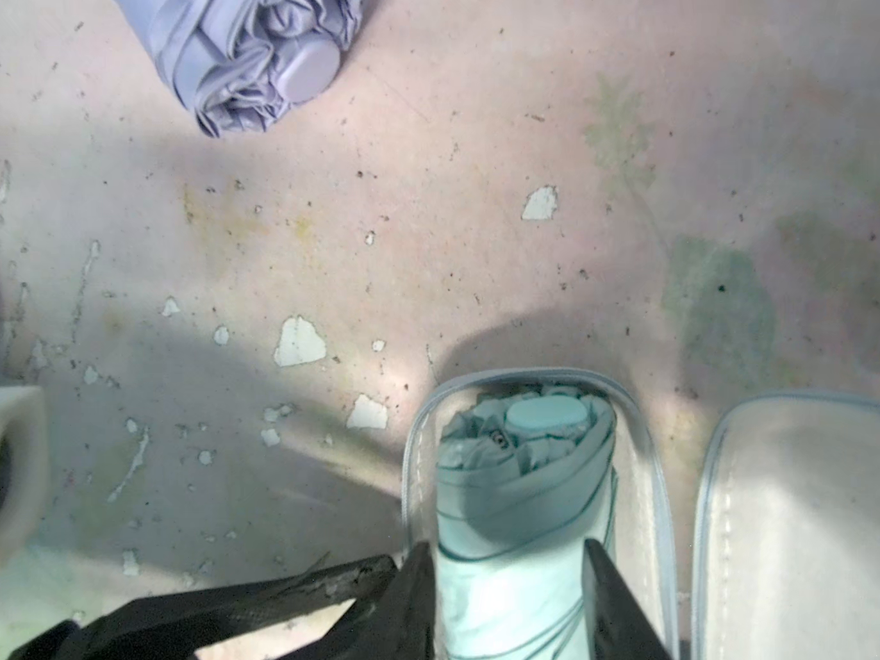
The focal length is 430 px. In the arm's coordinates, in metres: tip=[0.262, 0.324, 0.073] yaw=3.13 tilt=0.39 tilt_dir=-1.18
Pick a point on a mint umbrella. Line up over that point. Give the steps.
Mint umbrella: pixel (516, 478)
Going straight down, the gripper lands at: (510, 516)
Gap right in the image ≈ 0.001 m
Gap up in the image ≈ 0.008 m
Image right, in the arm's axes = (cos(yaw), sin(yaw)) = (cos(3.13), sin(3.13)) = (-1.000, 0.012)
Image up, in the arm's axes = (-sin(yaw), cos(yaw)) = (-0.012, -1.000)
Move = gap right * image right + gap up * image up = 0.001 * (-1.000, 0.012) + 0.008 * (-0.012, -1.000) = (-0.001, -0.008) m
Goal = tip + move = (0.262, 0.324) + (-0.001, -0.008) = (0.261, 0.316) m
Length of the move = sqrt((-0.001)^2 + (-0.008)^2) = 0.008 m
Already lined up (within 0.02 m)? 0.008 < 0.02, so yes
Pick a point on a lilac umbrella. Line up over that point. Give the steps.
Lilac umbrella: pixel (236, 11)
Going straight down, the gripper lands at: (510, 516)
Gap right in the image ≈ -0.073 m
Gap up in the image ≈ 0.120 m
Image right, in the arm's axes = (cos(yaw), sin(yaw)) = (cos(3.13), sin(3.13)) = (-1.000, 0.012)
Image up, in the arm's axes = (-sin(yaw), cos(yaw)) = (-0.012, -1.000)
Move = gap right * image right + gap up * image up = -0.073 * (-1.000, 0.012) + 0.120 * (-0.012, -1.000) = (0.072, -0.121) m
Goal = tip + move = (0.262, 0.324) + (0.072, -0.121) = (0.334, 0.203) m
Length of the move = sqrt(0.072^2 + (-0.121)^2) = 0.141 m
Already lined up (within 0.02 m)? 0.141 >= 0.02, so no
